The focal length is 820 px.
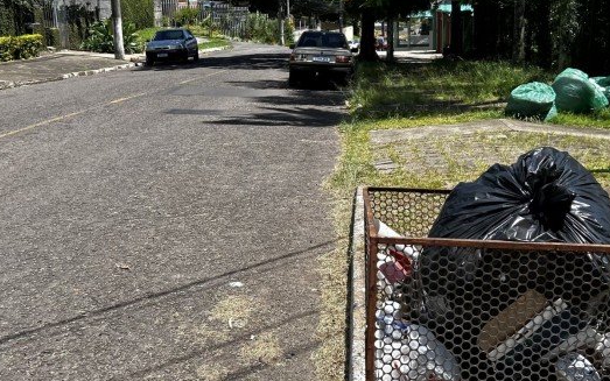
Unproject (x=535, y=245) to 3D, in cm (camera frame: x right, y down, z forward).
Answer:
(70, 17, 246)

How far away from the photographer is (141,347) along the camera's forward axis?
456cm

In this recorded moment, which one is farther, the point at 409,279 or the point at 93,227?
the point at 93,227

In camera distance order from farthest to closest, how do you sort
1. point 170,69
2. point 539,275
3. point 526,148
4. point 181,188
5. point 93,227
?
1. point 170,69
2. point 526,148
3. point 181,188
4. point 93,227
5. point 539,275

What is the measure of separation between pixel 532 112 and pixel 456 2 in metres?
16.8

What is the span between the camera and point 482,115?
13.4 m

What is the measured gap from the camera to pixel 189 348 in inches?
178

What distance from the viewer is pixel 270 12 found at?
132 feet

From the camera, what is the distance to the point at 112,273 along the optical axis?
5816mm

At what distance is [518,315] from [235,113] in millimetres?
12780

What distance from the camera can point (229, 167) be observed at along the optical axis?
973cm

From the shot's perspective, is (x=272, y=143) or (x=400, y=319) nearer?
(x=400, y=319)

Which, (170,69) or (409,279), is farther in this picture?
(170,69)

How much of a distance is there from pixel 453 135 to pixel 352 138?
151 cm

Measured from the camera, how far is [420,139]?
11.4m

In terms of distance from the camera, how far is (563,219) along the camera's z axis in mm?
2923

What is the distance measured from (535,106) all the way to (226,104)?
21.5ft

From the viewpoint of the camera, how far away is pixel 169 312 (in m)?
5.05

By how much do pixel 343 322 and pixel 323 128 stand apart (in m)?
8.78

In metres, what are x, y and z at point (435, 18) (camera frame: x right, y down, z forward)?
(8.32, -11.00, 52.15)

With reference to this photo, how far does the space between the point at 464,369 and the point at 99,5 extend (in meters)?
48.7

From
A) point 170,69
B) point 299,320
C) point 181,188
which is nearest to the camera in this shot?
point 299,320

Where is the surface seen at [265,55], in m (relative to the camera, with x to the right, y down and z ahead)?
(-1.96, -6.74, 41.41)
